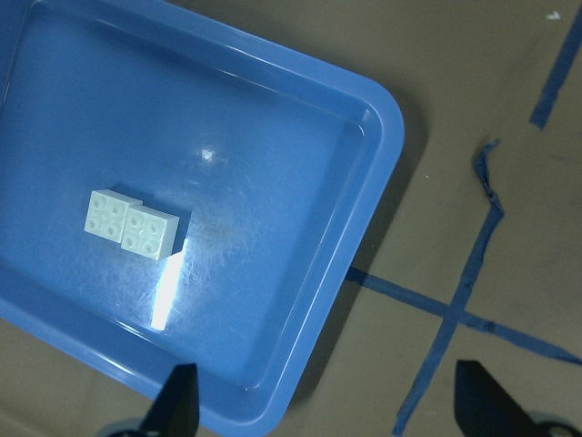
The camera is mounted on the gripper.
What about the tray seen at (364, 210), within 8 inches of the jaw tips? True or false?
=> true
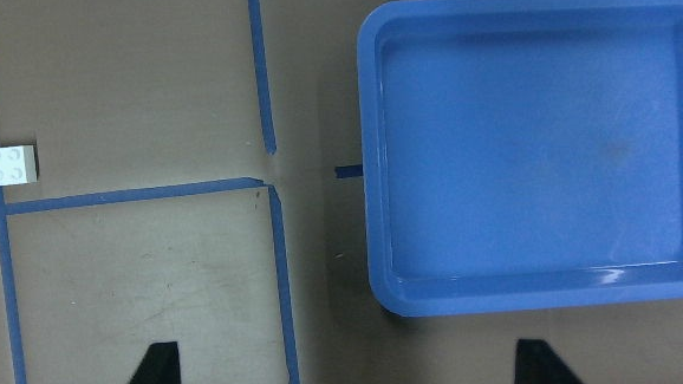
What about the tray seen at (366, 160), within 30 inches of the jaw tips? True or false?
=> true
